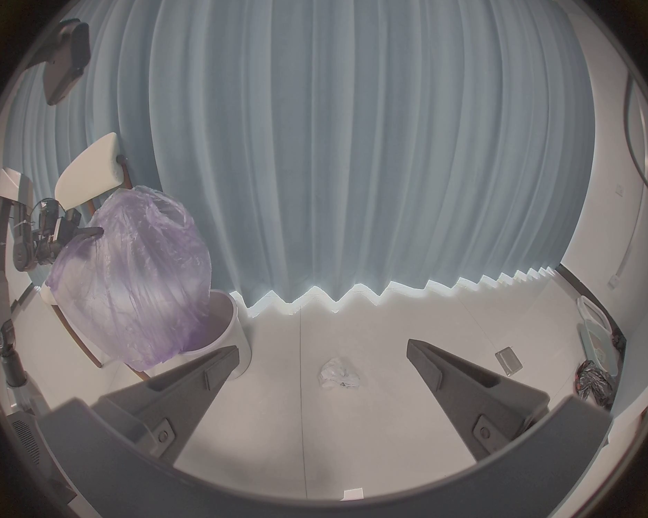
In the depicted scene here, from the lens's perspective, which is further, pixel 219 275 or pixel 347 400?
pixel 219 275

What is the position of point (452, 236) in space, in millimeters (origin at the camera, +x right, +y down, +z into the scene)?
(517, -92, 629)

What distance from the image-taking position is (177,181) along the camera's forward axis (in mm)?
464

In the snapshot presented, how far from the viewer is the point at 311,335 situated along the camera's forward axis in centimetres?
64.5

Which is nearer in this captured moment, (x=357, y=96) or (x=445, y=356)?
(x=445, y=356)

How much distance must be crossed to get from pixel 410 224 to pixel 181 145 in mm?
833

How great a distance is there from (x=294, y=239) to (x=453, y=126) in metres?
0.64

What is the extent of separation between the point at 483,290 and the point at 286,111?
47.56 inches

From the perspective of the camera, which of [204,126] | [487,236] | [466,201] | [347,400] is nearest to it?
[204,126]

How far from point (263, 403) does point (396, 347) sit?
0.48 metres

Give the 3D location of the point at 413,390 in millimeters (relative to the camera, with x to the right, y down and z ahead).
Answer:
(280, 413, 450)

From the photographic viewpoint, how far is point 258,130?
406mm

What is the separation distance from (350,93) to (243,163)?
365 mm

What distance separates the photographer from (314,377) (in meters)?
0.51

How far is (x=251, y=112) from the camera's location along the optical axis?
0.40 m

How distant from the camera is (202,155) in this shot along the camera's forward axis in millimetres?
393

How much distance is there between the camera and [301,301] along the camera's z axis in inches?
30.88

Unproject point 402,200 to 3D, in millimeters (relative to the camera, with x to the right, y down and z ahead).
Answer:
(246, -185, 524)

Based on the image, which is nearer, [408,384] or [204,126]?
[204,126]

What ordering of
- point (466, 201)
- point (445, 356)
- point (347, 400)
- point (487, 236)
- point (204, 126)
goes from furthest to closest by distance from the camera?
point (487, 236) → point (466, 201) → point (347, 400) → point (204, 126) → point (445, 356)

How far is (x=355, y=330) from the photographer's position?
2.179ft

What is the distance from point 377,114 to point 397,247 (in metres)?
0.45

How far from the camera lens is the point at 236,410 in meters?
0.40
